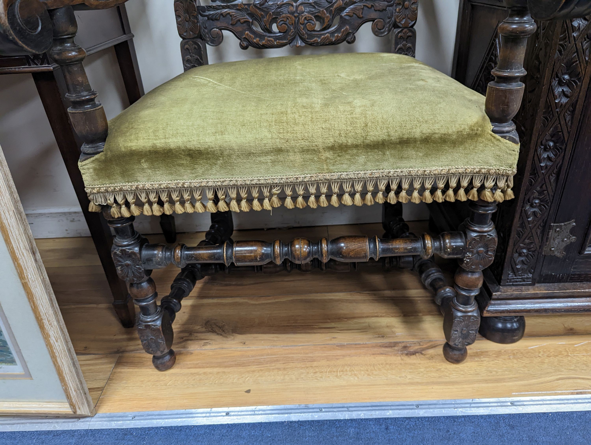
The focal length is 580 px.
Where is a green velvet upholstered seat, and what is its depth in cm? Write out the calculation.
Pixel: (301, 139)
Edge pixels: (80, 165), (514, 145)
Size in the image = √((514 − 80)² + (165 − 145)²) = 434 px
Physical size ≈ 64.9 cm
Depth = focal length × physical size ÷ size in the image = 580 × 64.9 ÷ 434 = 86.7 cm
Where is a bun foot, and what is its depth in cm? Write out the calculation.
Pixel: (503, 328)
Edge pixels: (480, 328), (525, 328)
Size in the image = 525 − 480 = 45 px
Physical size ≈ 8.6 cm
Depth = focal length × physical size ÷ size in the image = 580 × 8.6 ÷ 45 = 110.8 cm
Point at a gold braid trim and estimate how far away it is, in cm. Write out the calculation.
Pixel: (322, 185)
Edge pixels: (92, 200), (512, 185)
Size in the image = √((512 − 92)² + (200 − 185)²) = 420 px
Physical size ≈ 64.1 cm
Depth = focal length × physical size ÷ size in the image = 580 × 64.1 ÷ 420 = 88.5 cm
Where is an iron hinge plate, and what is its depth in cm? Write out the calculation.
Pixel: (559, 239)
Edge pixels: (550, 255), (573, 219)
Size in the image = √((573 − 550)² + (255 − 219)²) = 43 px
Physical size ≈ 7.5 cm
Depth = focal length × physical size ÷ size in the image = 580 × 7.5 ÷ 43 = 101.2 cm
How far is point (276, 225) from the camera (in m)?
1.609
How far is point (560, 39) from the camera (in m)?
0.881
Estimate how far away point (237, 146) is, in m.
0.850
